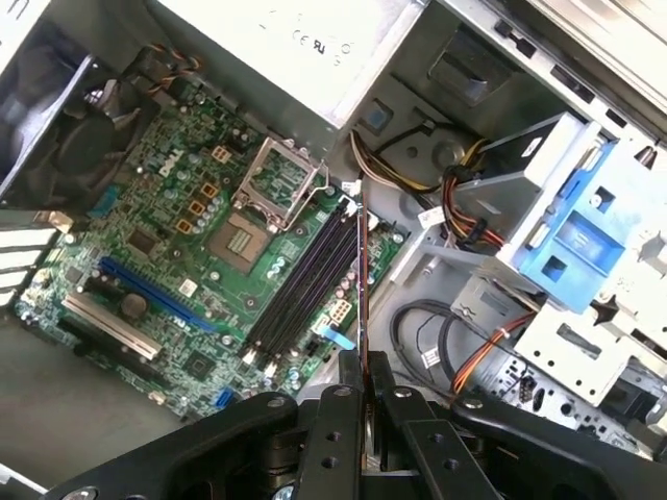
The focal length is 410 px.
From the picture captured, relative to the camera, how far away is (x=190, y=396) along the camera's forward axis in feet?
1.18

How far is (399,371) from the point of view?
382 mm

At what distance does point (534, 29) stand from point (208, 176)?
0.835ft

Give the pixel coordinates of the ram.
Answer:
(362, 273)

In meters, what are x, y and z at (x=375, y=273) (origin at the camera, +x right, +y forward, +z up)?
(0.036, 0.362, -0.016)

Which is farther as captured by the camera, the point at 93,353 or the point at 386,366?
the point at 93,353

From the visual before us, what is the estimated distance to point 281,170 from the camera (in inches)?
13.77

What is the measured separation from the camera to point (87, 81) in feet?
0.68

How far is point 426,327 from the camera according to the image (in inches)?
15.17

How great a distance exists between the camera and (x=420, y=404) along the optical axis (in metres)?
0.11

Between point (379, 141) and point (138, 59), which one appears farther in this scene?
point (379, 141)

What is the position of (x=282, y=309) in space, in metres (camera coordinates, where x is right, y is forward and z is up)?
(-0.044, 0.354, -0.047)

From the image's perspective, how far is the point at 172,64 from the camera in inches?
11.43

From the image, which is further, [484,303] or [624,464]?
[484,303]

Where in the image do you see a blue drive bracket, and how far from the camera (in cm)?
[573,223], 21.6 cm

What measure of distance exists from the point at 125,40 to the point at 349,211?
0.638 feet

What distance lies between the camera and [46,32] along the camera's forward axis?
0.19 m

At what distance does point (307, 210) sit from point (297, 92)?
15.3 centimetres

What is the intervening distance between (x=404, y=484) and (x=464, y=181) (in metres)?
0.26
